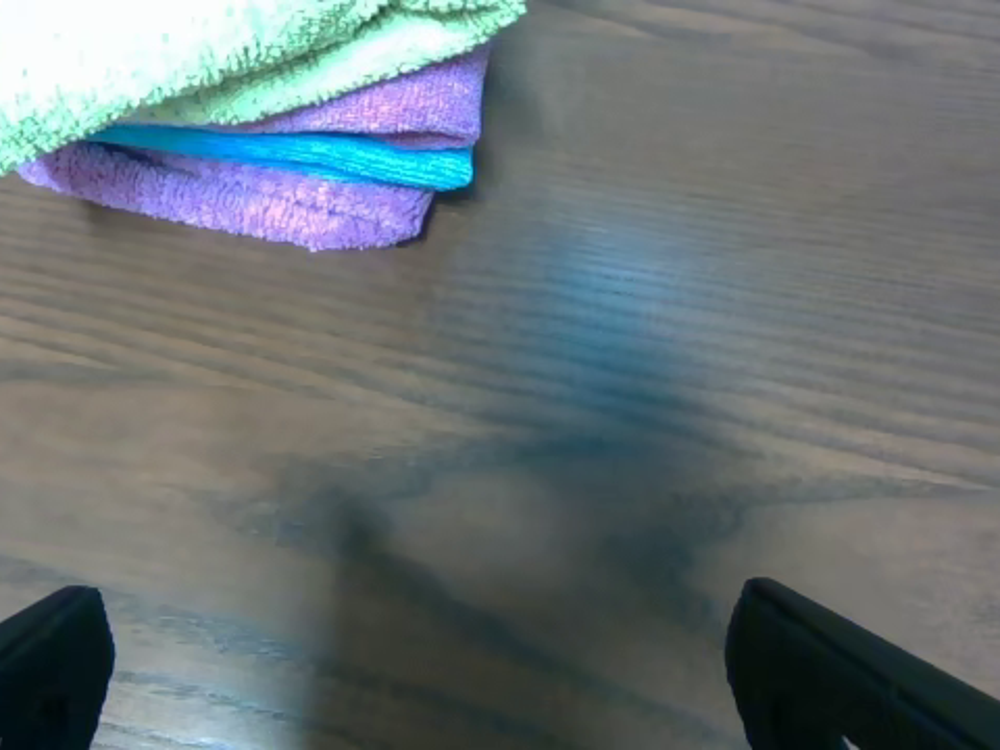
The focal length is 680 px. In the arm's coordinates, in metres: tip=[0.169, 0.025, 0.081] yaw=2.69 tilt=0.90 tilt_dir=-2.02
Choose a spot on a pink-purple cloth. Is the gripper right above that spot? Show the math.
Pink-purple cloth: pixel (286, 178)
Spot straight below the gripper: (404, 654)
Error right in the image ≈ -0.041 m
Error up in the image ≈ 0.148 m
Image right, in the arm's axes = (cos(yaw), sin(yaw)) = (cos(2.69), sin(2.69)) = (-0.900, 0.436)
Image up, in the arm's axes = (-sin(yaw), cos(yaw)) = (-0.436, -0.900)
Move = error right × image right + error up × image up = -0.041 × (-0.900, 0.436) + 0.148 × (-0.436, -0.900) = (-0.028, -0.151) m
New position = tip + move = (0.169, 0.025) + (-0.028, -0.151) = (0.141, -0.126) m
Length of the move = √((-0.028)² + (-0.151)²) = 0.154 m
Lined up (within 0.02 m)? 0.154 ≥ 0.02, so no
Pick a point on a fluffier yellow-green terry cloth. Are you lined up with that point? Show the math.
Fluffier yellow-green terry cloth: pixel (153, 76)
Spot straight below the gripper: (404, 654)
Error right in the image ≈ -0.062 m
Error up in the image ≈ 0.125 m
Image right, in the arm's axes = (cos(yaw), sin(yaw)) = (cos(2.69), sin(2.69)) = (-0.900, 0.436)
Image up, in the arm's axes = (-sin(yaw), cos(yaw)) = (-0.436, -0.900)
Move = error right × image right + error up × image up = -0.062 × (-0.900, 0.436) + 0.125 × (-0.436, -0.900) = (0.001, -0.140) m
New position = tip + move = (0.169, 0.025) + (0.001, -0.140) = (0.170, -0.115) m
Length of the move = √(0.001² + (-0.140)²) = 0.140 m
Lined up (within 0.02 m)? 0.140 ≥ 0.02, so no
